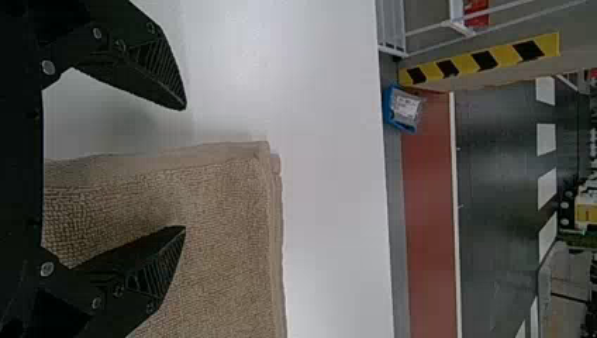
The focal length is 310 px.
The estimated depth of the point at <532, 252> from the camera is 5.0 m.
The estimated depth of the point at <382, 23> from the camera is 1.7 m.
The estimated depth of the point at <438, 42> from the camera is 1.7 m.
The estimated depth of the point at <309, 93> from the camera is 0.3 m.
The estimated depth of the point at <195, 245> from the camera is 0.2 m.
